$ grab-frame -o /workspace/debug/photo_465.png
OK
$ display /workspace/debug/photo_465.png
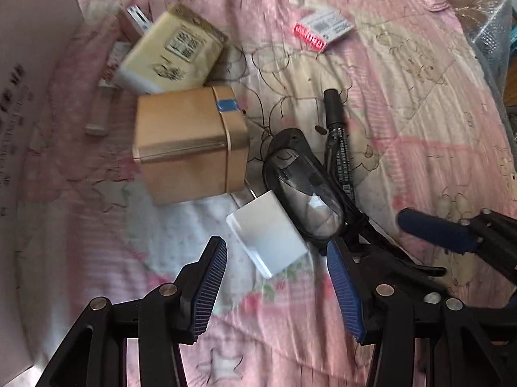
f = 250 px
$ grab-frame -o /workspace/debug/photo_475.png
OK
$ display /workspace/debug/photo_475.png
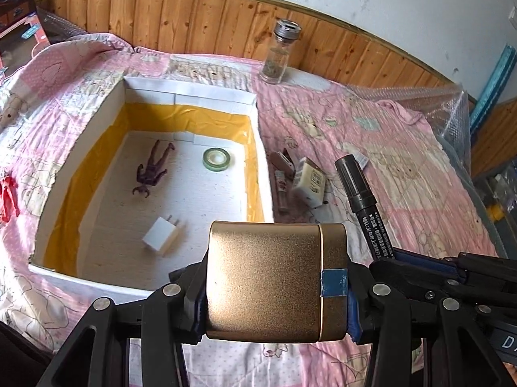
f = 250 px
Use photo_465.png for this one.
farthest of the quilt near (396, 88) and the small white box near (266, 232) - the quilt
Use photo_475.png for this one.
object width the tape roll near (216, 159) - 4.9 cm
